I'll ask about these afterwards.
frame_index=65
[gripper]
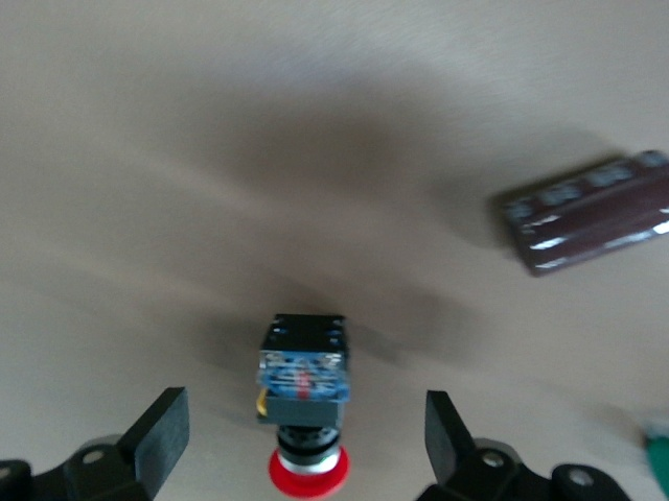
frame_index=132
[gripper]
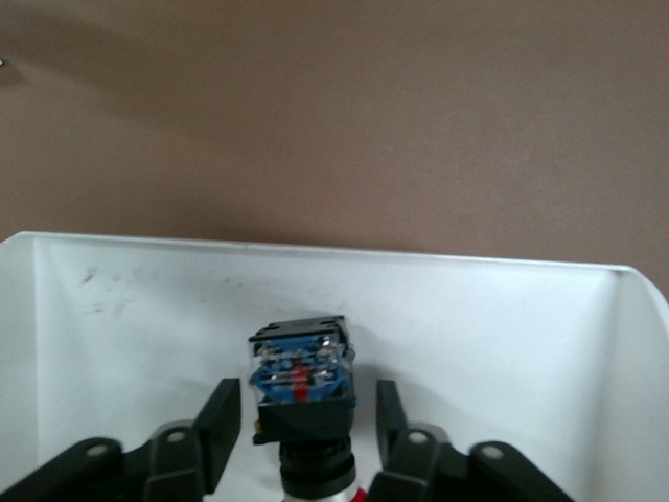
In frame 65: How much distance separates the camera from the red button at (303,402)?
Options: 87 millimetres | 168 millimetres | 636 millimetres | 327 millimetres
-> 168 millimetres
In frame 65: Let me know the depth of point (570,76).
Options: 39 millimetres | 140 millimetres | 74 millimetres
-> 140 millimetres
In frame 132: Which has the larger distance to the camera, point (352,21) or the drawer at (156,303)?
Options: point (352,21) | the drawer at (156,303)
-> point (352,21)
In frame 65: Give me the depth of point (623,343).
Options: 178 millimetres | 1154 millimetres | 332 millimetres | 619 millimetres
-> 178 millimetres
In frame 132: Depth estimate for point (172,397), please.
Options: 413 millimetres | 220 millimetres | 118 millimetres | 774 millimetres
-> 220 millimetres
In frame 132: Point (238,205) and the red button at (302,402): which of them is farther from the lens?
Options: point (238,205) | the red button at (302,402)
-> point (238,205)
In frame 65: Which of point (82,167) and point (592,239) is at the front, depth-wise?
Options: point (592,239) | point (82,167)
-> point (592,239)
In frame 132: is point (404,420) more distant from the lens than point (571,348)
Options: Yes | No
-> No
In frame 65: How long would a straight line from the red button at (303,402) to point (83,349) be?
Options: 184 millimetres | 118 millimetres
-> 118 millimetres
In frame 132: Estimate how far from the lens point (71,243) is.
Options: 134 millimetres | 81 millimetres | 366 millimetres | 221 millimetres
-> 221 millimetres
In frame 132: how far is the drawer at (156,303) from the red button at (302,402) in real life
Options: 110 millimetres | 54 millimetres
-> 110 millimetres
